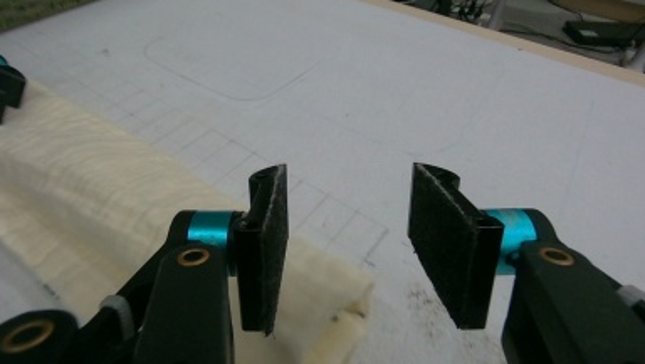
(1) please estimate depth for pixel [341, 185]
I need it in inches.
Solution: 8.6 inches
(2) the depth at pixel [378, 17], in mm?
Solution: 385 millimeters
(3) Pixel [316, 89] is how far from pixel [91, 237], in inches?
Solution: 7.3 inches
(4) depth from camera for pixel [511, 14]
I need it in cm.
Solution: 202.5 centimeters
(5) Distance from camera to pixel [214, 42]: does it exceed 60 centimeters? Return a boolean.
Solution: false
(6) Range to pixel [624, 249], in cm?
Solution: 19.7 centimeters
